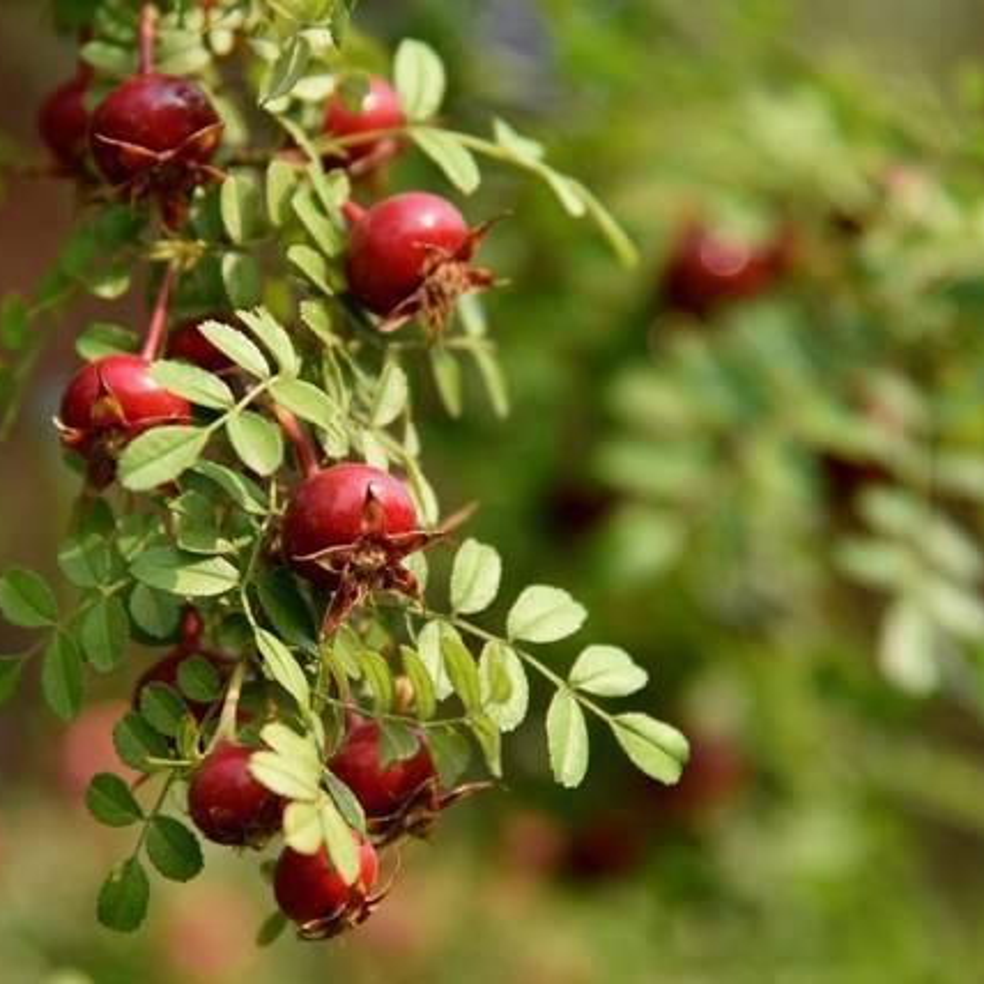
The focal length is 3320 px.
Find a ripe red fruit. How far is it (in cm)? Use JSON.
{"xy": [352, 534], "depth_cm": 31.0}
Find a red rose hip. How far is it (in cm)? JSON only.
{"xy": [412, 258], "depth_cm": 33.9}
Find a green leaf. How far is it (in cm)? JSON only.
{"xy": [185, 573], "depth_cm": 31.6}
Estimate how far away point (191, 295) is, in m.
0.346
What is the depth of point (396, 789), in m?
0.324
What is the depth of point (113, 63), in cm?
36.1
